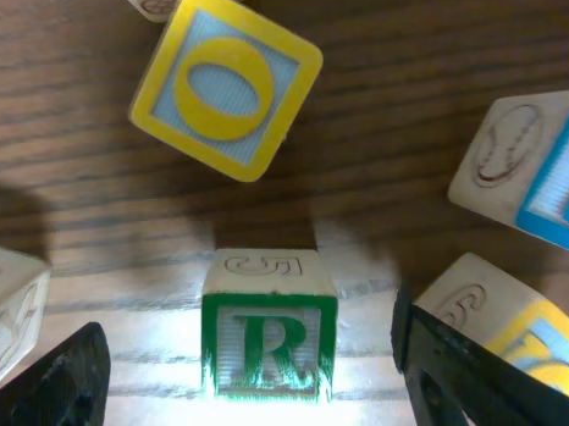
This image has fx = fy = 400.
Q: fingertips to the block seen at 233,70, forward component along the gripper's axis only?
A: 0.8 cm
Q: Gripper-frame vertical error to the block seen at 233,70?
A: up by 6.3 cm
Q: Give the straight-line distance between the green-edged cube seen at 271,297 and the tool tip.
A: 1.9 cm
